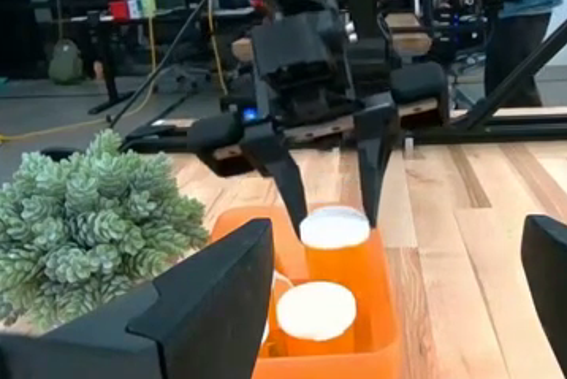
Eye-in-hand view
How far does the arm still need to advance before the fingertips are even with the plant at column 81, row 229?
17.8 cm
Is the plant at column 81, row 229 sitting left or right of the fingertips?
left
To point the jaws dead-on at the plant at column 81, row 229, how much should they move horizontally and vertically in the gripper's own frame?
left 17.7 cm, down 9.3 cm
